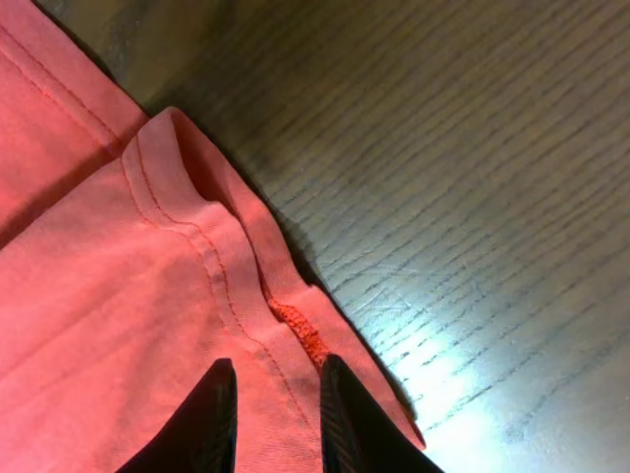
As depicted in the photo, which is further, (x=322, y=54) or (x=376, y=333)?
(x=376, y=333)

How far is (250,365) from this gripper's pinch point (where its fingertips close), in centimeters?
6.6

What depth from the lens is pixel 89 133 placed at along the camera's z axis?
131mm

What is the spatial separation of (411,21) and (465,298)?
8.9 cm

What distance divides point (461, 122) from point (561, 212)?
4.3 centimetres

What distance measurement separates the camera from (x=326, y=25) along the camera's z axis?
0.401ft

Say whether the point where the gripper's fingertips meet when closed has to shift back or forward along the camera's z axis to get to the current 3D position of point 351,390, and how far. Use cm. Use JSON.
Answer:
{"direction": "back", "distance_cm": 1.7}

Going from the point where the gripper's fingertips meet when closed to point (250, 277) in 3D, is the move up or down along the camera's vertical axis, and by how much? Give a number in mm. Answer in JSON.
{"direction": "up", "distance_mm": 21}

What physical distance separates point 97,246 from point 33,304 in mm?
38

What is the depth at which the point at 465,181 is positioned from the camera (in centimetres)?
13.7

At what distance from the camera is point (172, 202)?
0.13 m

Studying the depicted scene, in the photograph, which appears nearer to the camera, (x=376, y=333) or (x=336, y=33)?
(x=336, y=33)

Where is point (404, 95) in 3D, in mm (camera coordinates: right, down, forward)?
(26, -42, 129)

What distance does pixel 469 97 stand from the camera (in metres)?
0.13

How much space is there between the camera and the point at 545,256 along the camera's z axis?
0.474ft

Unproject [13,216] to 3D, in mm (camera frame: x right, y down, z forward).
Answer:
(-105, -7, 139)

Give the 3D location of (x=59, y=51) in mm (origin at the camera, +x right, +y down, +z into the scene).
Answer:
(-78, -57, 123)

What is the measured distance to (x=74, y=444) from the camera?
170mm

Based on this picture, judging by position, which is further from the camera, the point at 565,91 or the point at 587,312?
the point at 587,312

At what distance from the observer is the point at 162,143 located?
4.88 inches

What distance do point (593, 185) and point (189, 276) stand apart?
0.13 meters

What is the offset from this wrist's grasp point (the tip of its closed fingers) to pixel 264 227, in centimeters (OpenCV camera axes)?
(-0.8, -3.7, 4.4)

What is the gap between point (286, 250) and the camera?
14.1cm

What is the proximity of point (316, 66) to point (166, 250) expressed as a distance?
0.251 feet

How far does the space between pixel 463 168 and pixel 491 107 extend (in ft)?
0.06
